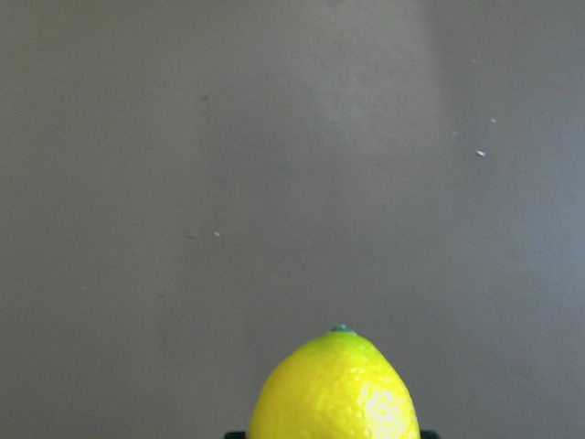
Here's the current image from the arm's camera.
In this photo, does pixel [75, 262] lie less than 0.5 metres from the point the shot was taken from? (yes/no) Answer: Yes
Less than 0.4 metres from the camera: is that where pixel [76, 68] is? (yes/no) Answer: Yes
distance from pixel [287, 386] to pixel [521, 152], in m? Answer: 0.21
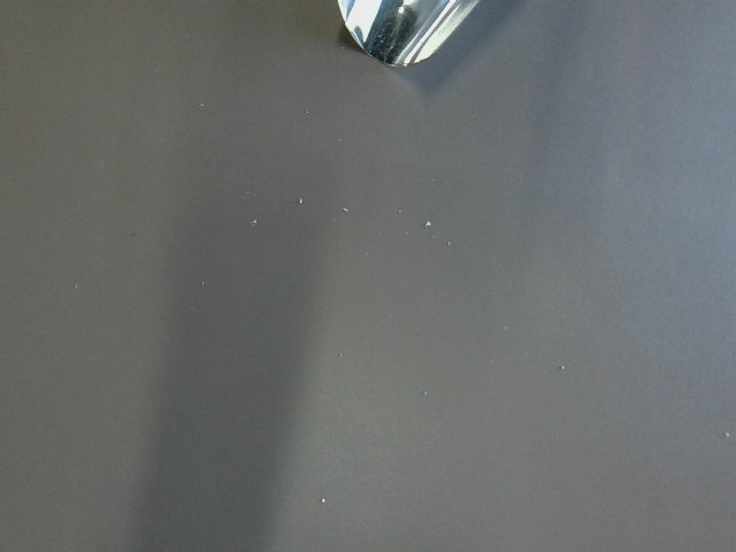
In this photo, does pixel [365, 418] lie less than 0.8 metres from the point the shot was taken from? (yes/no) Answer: Yes
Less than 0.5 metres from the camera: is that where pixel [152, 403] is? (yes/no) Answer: Yes
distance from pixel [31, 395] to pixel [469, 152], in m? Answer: 0.32
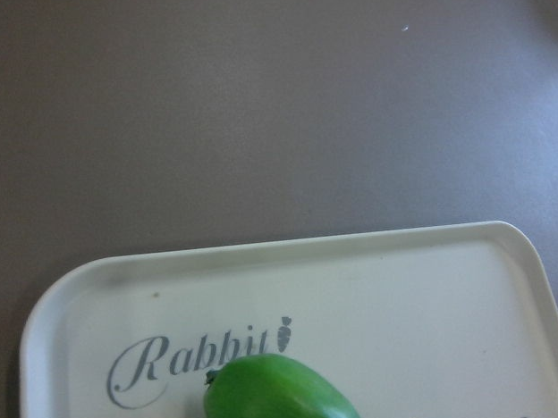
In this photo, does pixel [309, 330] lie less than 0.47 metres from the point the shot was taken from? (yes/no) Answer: Yes
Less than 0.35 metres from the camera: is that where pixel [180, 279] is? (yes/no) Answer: Yes
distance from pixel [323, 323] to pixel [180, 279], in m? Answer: 0.08
